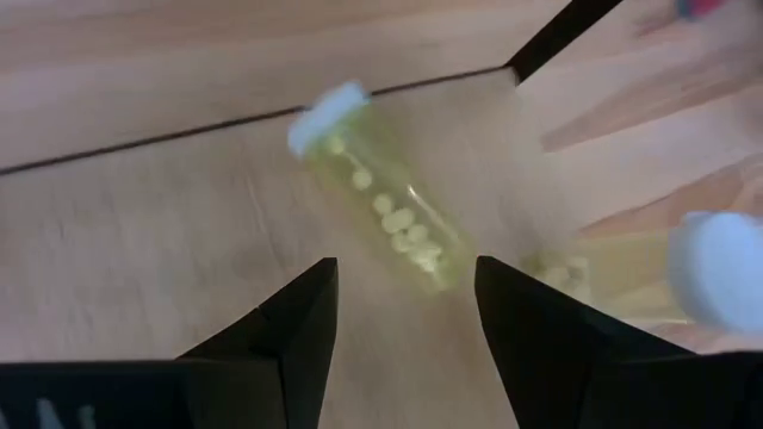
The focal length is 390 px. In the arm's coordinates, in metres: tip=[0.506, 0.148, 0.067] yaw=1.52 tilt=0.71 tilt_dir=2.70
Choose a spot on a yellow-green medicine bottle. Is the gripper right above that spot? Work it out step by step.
Yellow-green medicine bottle: pixel (346, 143)
Going straight down, the gripper lands at: (395, 282)
Gap right in the picture ≈ -0.018 m
Gap up in the picture ≈ 0.044 m
Picture right, in the arm's axes = (cos(yaw), sin(yaw)) = (cos(1.52), sin(1.52)) = (0.051, 0.999)
Picture up, in the arm's axes = (-sin(yaw), cos(yaw)) = (-0.999, 0.051)
Move = gap right × picture right + gap up × picture up = -0.018 × (0.051, 0.999) + 0.044 × (-0.999, 0.051) = (-0.045, -0.016) m
Goal = tip + move = (0.506, 0.148) + (-0.045, -0.016) = (0.461, 0.132) m
Distance to move = √((-0.045)² + (-0.016)²) = 0.048 m
Lined up (within 0.02 m)? 0.048 ≥ 0.02, so no
